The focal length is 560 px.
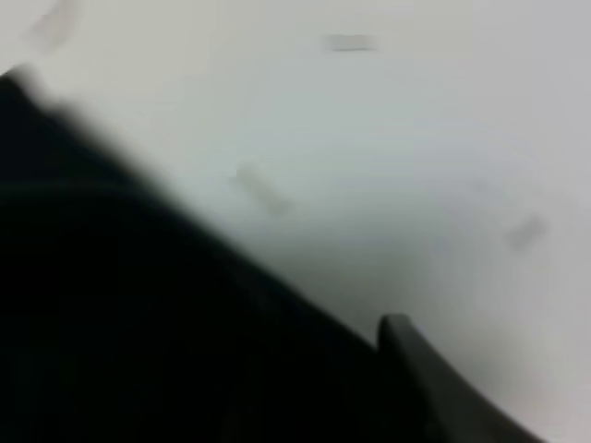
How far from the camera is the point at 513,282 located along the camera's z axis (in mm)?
280

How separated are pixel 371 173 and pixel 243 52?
87mm

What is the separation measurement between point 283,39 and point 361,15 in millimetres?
50

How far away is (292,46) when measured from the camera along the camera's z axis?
286mm

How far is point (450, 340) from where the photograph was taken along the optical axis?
0.259 metres

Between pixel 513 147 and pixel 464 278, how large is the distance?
0.084 meters

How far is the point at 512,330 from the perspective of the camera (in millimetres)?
271

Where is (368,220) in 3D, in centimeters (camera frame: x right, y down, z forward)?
(3.5, 0.1, 26.7)

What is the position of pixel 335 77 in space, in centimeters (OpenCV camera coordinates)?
(2.1, -7.2, 28.8)

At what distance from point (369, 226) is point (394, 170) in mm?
34

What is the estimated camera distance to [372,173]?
0.276 meters

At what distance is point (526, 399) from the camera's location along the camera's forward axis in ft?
0.857

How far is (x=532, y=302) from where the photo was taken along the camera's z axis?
0.280 m

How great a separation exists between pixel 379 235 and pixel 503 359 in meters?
0.081

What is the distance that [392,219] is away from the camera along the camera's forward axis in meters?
0.271

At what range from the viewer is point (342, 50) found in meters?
0.294

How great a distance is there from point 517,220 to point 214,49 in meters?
0.176

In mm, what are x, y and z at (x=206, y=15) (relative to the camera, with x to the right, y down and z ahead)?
(-43, -100, 277)
